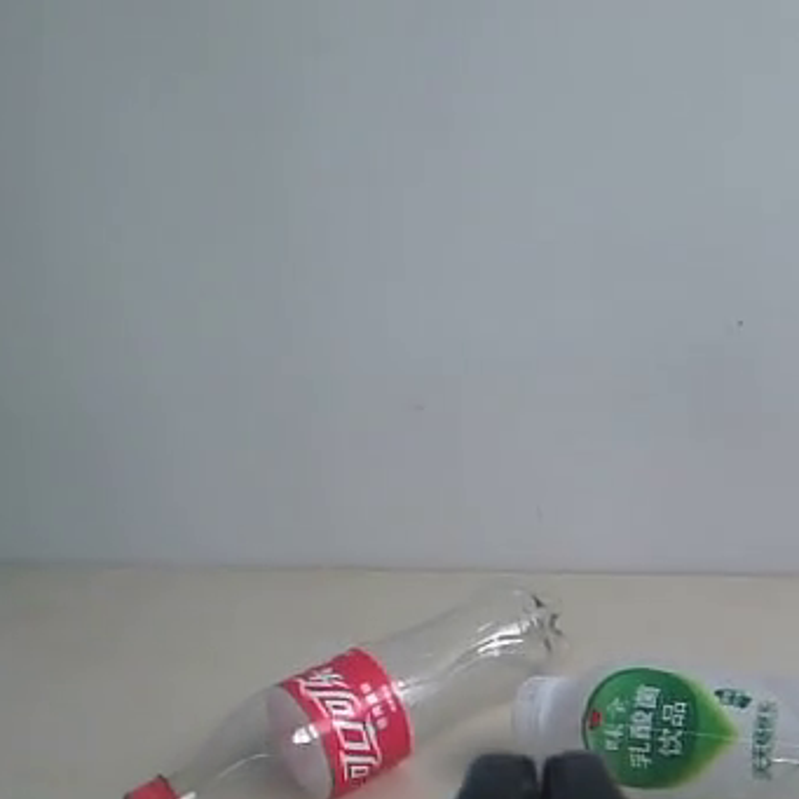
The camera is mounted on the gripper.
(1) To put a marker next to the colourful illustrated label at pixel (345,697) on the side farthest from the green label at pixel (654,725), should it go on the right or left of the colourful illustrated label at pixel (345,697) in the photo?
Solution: left
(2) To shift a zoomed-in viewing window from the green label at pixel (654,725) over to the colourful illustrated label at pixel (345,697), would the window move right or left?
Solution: left
